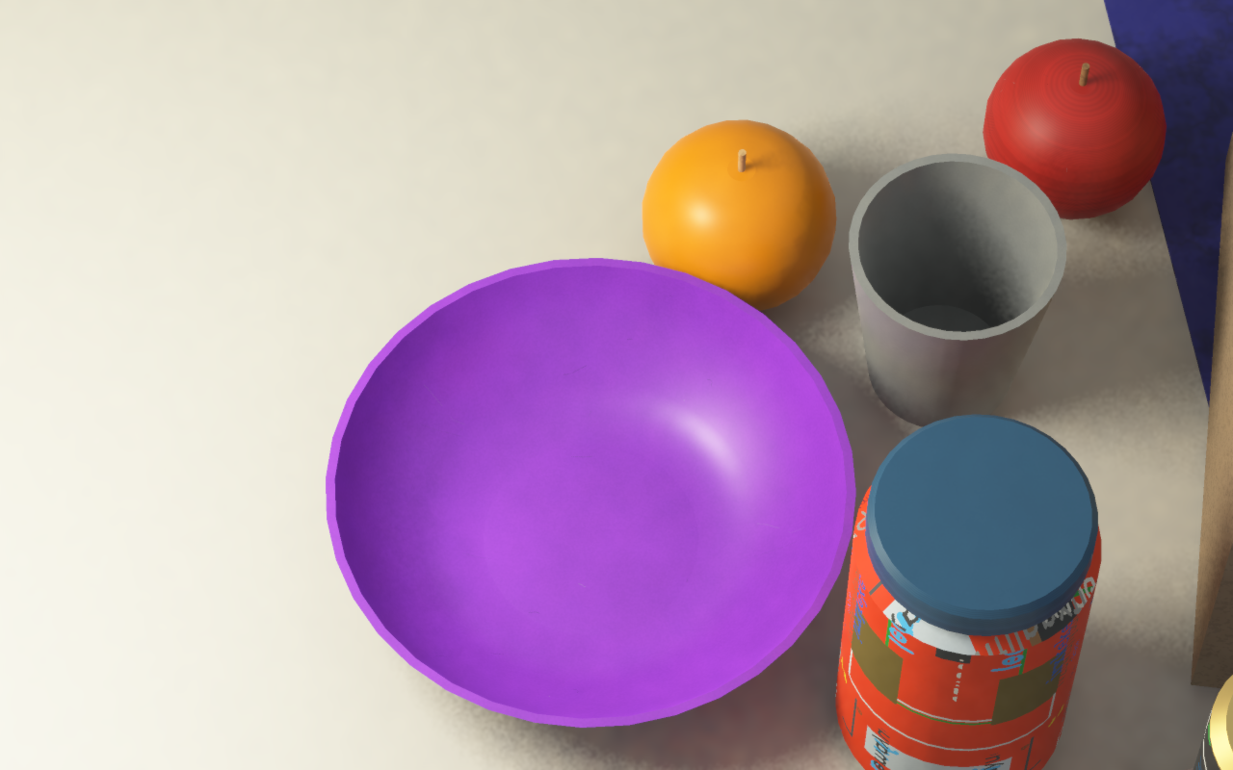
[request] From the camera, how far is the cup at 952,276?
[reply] The distance from the camera to the cup at 952,276 is 1.36 meters.
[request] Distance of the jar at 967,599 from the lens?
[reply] The estimated depth of the jar at 967,599 from the camera is 1.18 meters.
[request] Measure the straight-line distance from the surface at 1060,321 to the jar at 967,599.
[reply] The surface at 1060,321 and the jar at 967,599 sit about 0.22 meters from each other.
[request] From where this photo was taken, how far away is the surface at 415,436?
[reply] From where the picture was taken, the surface at 415,436 is about 1.34 meters away.
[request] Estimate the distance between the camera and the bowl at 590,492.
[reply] Looking through the camera, the bowl at 590,492 is about 1.34 meters away.
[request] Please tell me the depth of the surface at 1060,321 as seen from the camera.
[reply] The camera sees the surface at 1060,321 at a depth of 1.38 meters.
